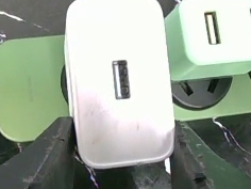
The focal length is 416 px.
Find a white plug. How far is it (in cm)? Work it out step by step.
Position in the image: (119, 82)
Endpoints: (68, 85), (168, 76)
Size in the image = √((168 - 68)² + (85 - 76)²) = 100 px
Actual size ≈ 3.2 cm
Distance = focal length · actual size / size in the image = 416 · 3.2 / 100 = 13.3 cm
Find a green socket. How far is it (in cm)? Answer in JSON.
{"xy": [28, 93], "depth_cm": 18.4}
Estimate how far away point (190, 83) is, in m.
0.19
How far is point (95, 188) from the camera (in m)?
0.21
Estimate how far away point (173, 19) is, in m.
0.15
